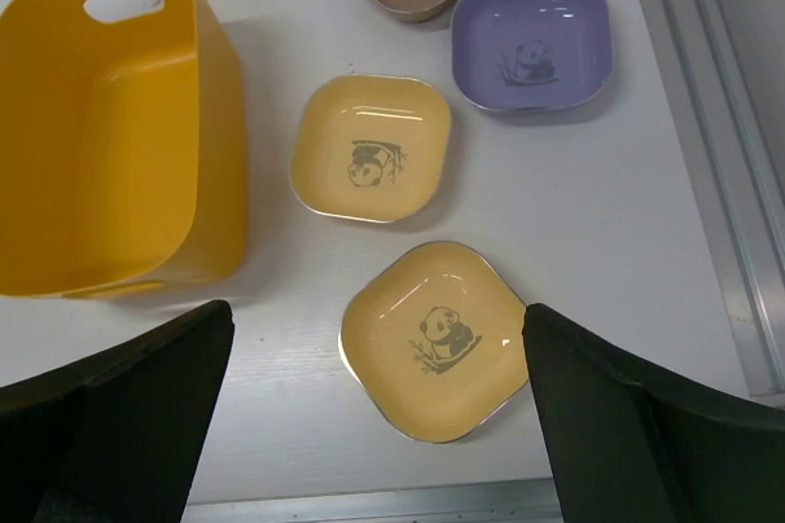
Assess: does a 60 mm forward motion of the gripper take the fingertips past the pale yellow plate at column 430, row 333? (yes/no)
No.
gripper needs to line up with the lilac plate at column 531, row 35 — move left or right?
Right.
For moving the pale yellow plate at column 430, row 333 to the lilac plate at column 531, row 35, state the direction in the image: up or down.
Up.
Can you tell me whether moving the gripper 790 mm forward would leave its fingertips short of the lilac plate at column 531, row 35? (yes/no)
No.
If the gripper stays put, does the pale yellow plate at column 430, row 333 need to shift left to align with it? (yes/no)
Yes.
